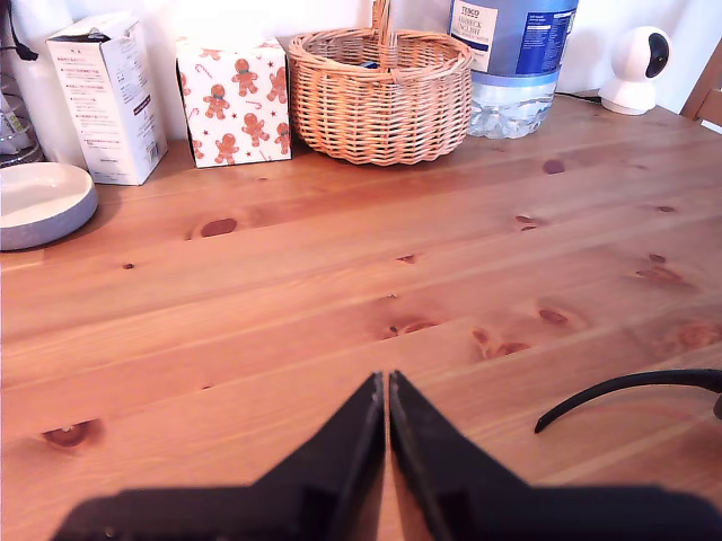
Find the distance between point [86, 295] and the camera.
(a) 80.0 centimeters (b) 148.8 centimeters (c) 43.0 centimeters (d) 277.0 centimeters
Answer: c
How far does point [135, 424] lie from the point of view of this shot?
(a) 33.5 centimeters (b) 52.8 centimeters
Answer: a
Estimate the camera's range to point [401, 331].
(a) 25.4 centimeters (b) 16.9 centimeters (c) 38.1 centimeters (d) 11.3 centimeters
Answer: c
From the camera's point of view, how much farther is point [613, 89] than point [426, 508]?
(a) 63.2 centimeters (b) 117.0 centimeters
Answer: a
